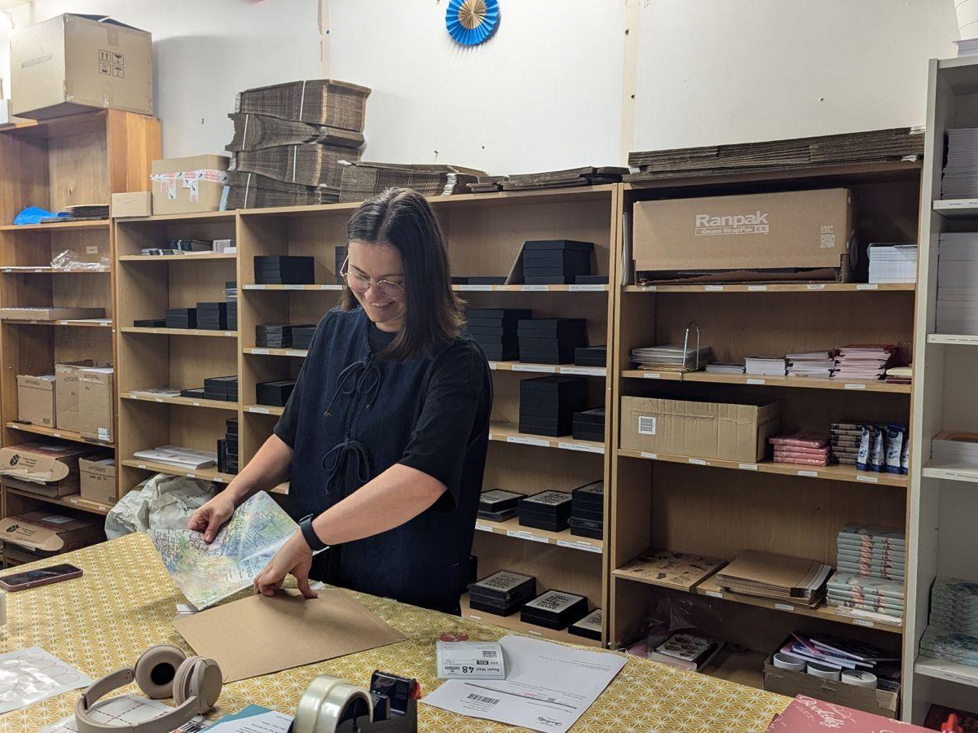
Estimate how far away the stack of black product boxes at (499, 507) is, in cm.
323.6
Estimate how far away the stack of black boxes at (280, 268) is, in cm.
375.8
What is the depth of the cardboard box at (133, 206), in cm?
416.8
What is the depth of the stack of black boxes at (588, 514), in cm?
299.0
